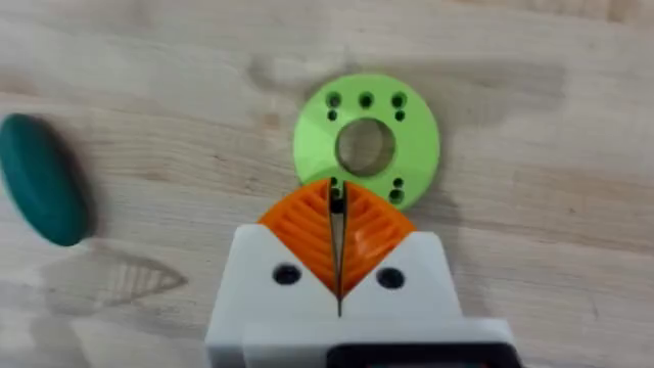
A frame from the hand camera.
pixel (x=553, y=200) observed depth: 0.245 m
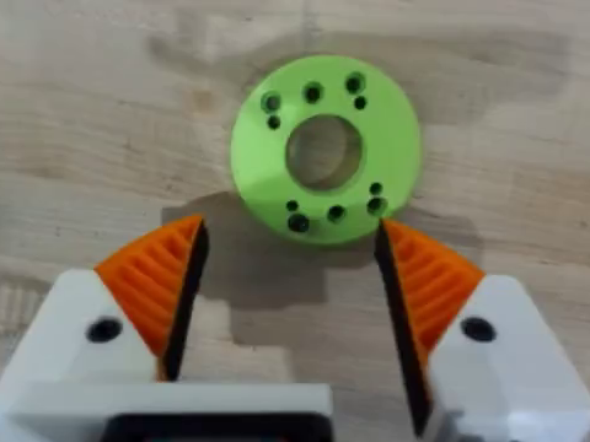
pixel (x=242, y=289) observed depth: 0.244 m
